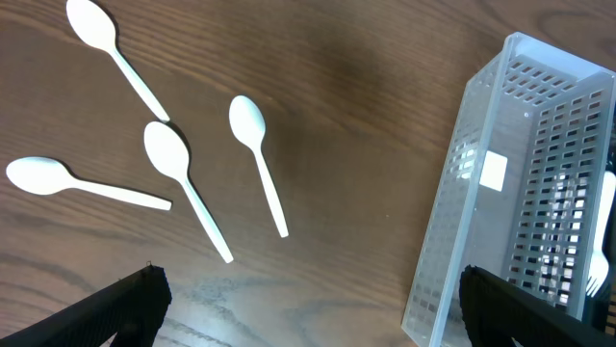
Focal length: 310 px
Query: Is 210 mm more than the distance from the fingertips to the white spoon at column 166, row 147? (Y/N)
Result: N
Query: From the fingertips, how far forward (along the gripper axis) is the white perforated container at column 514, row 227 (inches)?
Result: 9.4 in
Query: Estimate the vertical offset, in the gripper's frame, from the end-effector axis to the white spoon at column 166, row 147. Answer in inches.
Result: 2.0 in down
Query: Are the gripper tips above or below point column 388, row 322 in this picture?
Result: above
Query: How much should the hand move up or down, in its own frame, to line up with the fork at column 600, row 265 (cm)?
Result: 18.9 cm down
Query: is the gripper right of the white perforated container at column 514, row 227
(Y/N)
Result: N
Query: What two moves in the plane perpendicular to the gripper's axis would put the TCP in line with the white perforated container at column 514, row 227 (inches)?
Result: 9.7 in right, 6.0 in down
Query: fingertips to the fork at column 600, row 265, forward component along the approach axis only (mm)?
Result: 214 mm
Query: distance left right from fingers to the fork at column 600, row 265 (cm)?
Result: 34.6 cm right
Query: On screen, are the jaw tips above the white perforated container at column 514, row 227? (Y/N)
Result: N
